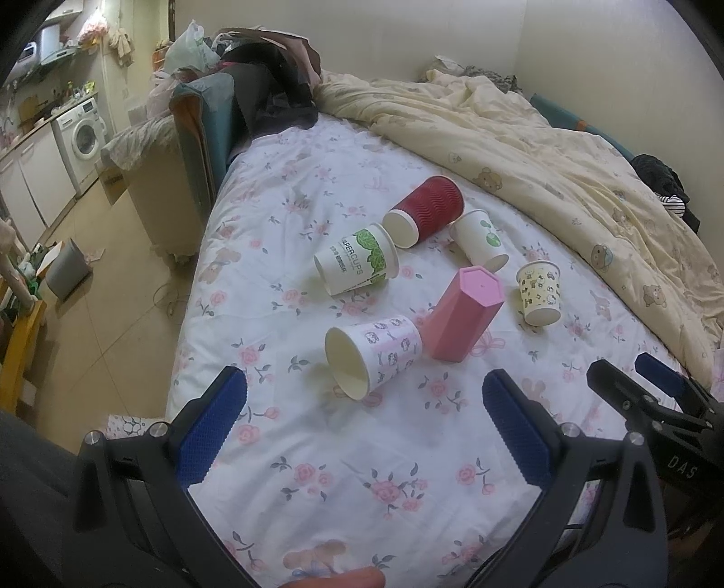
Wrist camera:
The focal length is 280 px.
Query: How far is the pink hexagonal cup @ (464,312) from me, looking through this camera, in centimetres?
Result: It's about 24.5 centimetres away.
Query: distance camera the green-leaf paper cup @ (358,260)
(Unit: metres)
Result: The camera is 0.304 metres from the green-leaf paper cup @ (358,260).
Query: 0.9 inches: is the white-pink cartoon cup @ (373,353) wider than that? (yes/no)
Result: yes
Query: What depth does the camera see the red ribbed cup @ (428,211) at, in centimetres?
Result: Looks like 38.4 centimetres.
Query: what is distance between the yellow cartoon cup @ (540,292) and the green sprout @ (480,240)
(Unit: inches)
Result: Around 4.4 inches, point to point.
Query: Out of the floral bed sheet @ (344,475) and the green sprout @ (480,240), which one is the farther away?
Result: The green sprout is farther.
